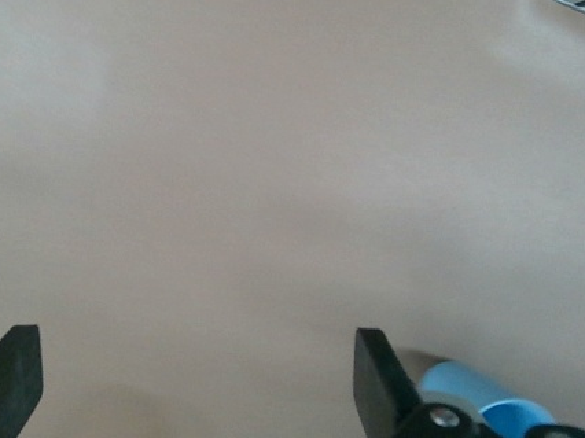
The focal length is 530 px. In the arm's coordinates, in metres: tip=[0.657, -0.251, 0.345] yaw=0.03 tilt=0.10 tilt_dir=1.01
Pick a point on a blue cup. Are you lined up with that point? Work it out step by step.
Blue cup: pixel (511, 413)
Going straight down, the gripper lands at: (201, 222)
Offset right in the image ≈ 0.254 m
Offset up in the image ≈ -0.157 m
Image right, in the arm's axes = (cos(yaw), sin(yaw)) = (cos(0.03), sin(0.03)) = (1.000, 0.030)
Image up, in the arm's axes = (-sin(yaw), cos(yaw)) = (-0.030, 1.000)
Move = offset right * image right + offset up * image up = 0.254 * (1.000, 0.030) + (-0.157) * (-0.030, 1.000) = (0.259, -0.149) m
Goal = tip + move = (0.657, -0.251) + (0.259, -0.149) = (0.916, -0.400) m
Length of the move = sqrt(0.259^2 + (-0.149)^2) = 0.299 m
Lined up (within 0.02 m)? 0.299 >= 0.02, so no
